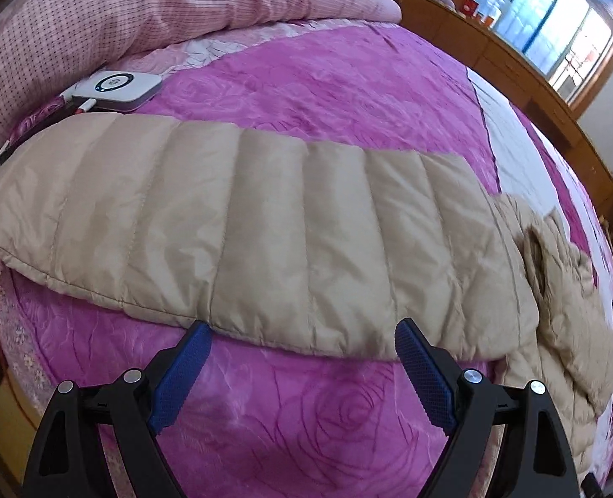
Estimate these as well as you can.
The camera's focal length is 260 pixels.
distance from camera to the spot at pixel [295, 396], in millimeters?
106 mm
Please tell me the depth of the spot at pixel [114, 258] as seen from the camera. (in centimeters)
9.9 cm
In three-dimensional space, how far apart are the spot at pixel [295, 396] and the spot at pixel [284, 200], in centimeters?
10.1 cm
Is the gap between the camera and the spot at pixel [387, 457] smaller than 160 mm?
yes
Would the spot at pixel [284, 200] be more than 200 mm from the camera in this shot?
no
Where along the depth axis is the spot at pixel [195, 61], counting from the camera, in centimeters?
23.9 cm
